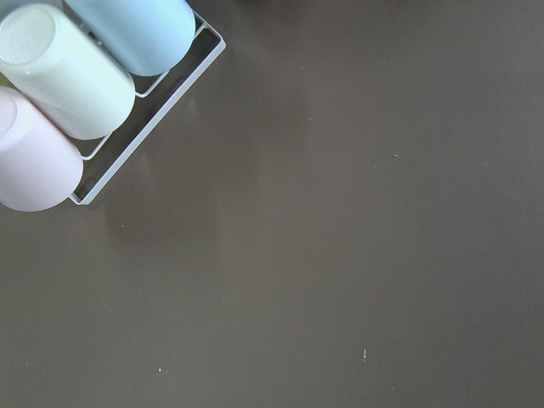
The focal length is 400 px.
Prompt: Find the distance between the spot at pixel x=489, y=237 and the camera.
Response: The depth is 369 mm.

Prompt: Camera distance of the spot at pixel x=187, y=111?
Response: 412 mm or so.

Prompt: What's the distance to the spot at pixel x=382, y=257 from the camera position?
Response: Depth: 381 mm.

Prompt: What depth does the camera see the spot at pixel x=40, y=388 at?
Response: That's 423 mm.

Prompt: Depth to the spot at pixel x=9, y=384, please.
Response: Looks like 428 mm.

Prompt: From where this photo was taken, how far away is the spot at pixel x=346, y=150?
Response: Looks like 389 mm.

